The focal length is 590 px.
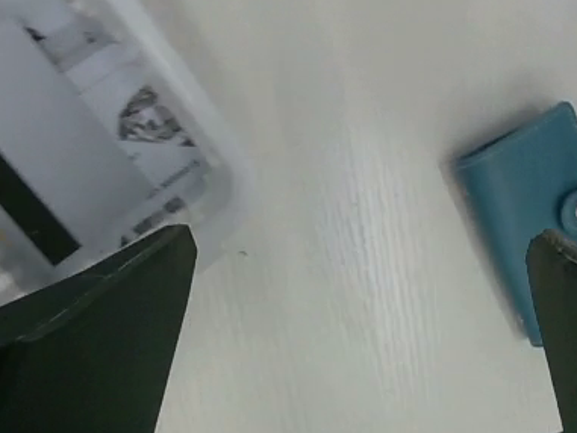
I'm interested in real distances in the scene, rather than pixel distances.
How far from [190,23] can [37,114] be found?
0.072 meters

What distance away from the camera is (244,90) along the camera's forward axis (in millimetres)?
264

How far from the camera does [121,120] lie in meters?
0.249

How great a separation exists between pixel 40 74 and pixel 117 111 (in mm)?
32

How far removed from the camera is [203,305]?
263 millimetres

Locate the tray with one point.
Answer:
[193,129]

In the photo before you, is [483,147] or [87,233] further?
[483,147]

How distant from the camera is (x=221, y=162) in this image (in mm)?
263

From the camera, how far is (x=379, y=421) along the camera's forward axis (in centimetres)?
28.5

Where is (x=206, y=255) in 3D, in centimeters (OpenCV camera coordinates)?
(-3.5, 1.6, 26.2)

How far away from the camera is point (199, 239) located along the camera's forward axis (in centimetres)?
26.1

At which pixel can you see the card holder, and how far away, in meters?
(550,214), 0.282 meters

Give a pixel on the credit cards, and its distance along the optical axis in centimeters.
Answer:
[5,108], 23.7 centimeters

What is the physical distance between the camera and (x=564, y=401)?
0.123 meters

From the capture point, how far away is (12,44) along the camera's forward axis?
238mm

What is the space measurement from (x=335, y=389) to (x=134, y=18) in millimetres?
187

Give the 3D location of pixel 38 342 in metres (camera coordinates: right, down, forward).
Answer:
(-0.034, 0.017, 0.088)

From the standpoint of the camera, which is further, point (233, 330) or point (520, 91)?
point (520, 91)

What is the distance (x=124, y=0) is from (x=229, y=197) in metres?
0.094

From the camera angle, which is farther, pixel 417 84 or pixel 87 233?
pixel 417 84
